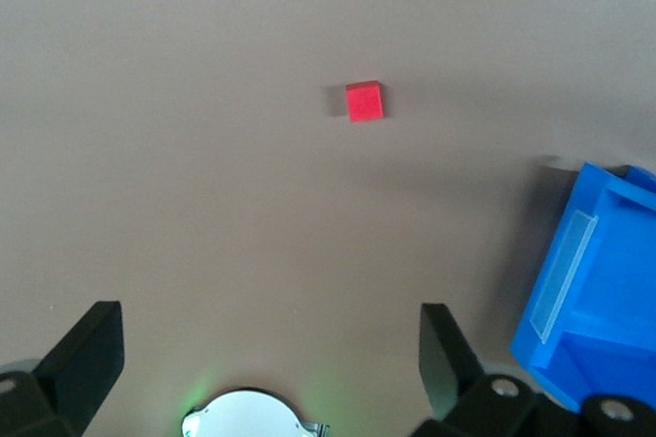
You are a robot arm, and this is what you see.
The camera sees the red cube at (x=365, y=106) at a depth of 54.6 centimeters.
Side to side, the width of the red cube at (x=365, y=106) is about 3.8 centimeters.
